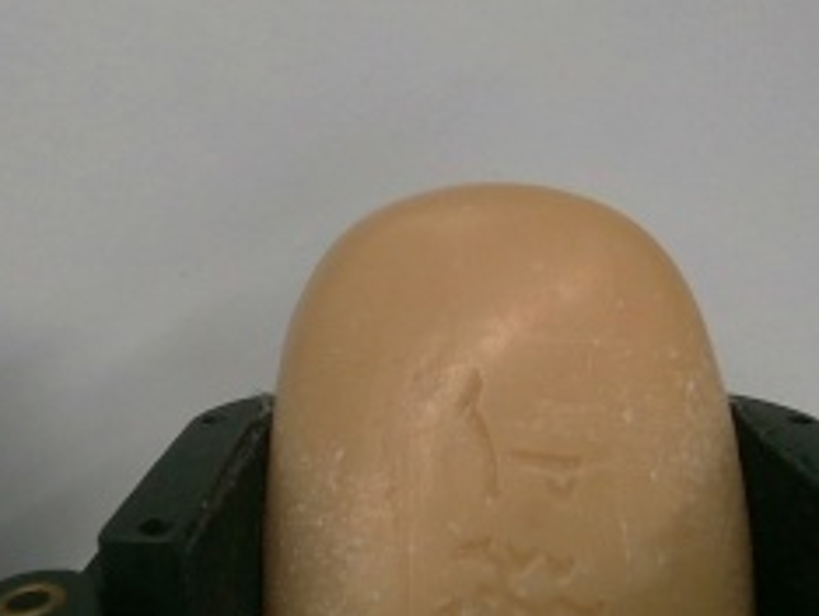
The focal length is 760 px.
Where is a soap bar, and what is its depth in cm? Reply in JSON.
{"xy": [512, 554], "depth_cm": 7.4}
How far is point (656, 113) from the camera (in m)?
0.225
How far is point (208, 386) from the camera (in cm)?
18.6
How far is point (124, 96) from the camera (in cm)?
22.6
